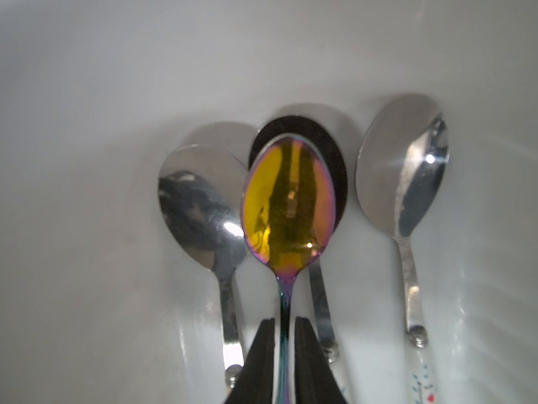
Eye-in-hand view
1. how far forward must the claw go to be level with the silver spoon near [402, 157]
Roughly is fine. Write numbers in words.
Two centimetres.
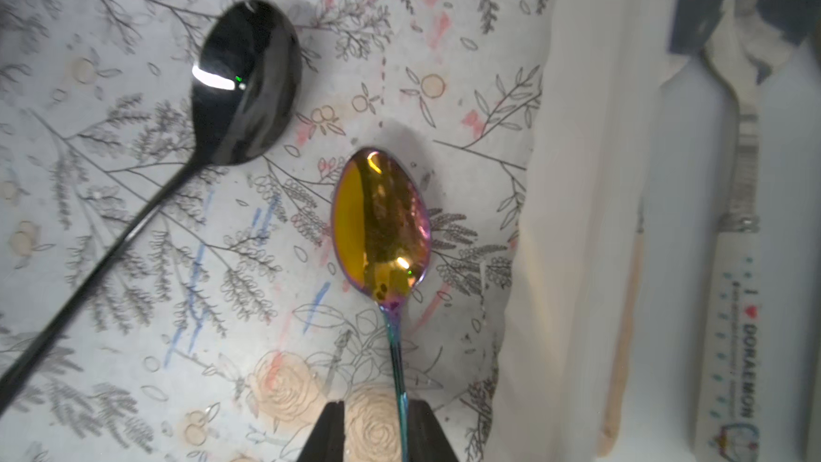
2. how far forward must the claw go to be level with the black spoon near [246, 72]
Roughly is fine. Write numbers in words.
Five centimetres.
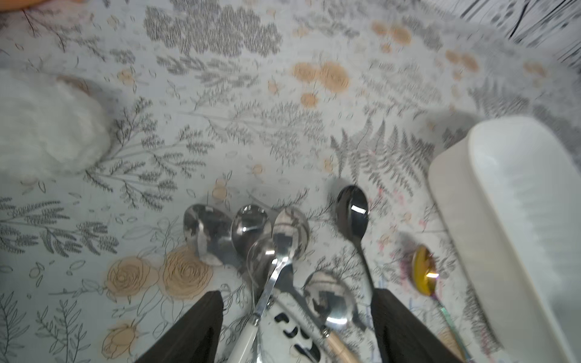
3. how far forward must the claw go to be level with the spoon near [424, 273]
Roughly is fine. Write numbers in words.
Eight centimetres.
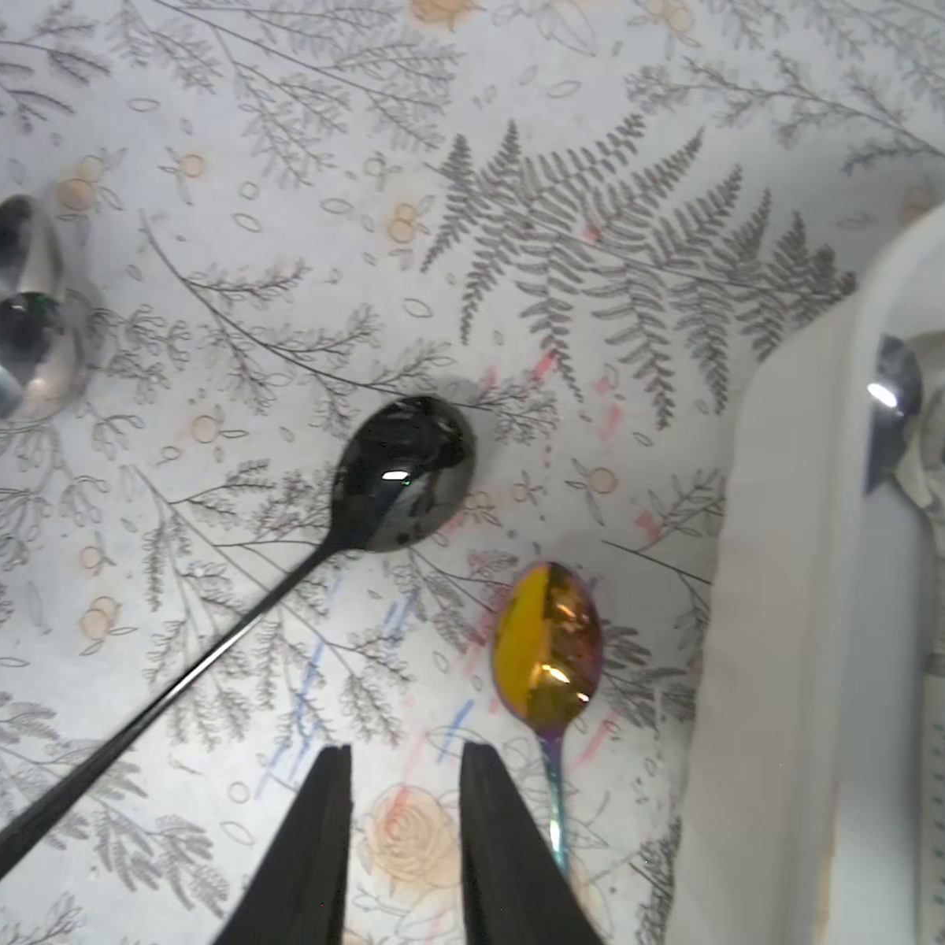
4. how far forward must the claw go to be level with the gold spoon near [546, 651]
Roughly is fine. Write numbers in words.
Five centimetres.
